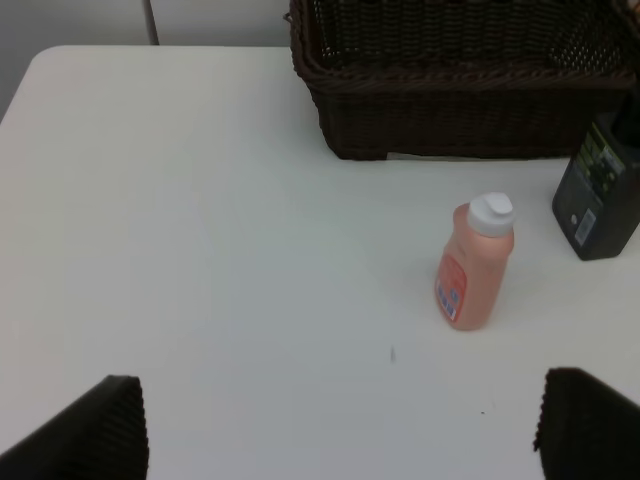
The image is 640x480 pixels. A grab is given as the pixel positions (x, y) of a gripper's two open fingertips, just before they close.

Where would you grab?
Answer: [[429, 236], [540, 232]]

